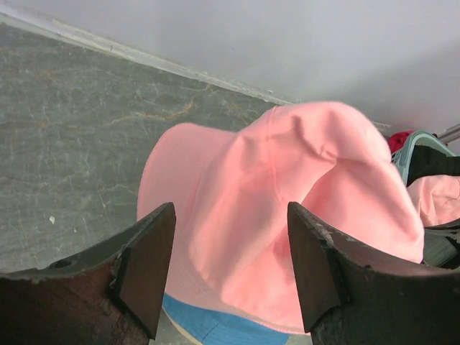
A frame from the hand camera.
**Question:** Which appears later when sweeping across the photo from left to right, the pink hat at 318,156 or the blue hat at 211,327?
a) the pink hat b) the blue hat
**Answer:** a

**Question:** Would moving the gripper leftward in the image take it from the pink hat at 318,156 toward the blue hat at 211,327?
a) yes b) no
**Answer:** a

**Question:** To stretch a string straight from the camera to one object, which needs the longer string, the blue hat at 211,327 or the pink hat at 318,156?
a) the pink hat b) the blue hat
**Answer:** b

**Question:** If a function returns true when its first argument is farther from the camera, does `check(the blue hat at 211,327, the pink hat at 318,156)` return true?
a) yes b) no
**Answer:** a

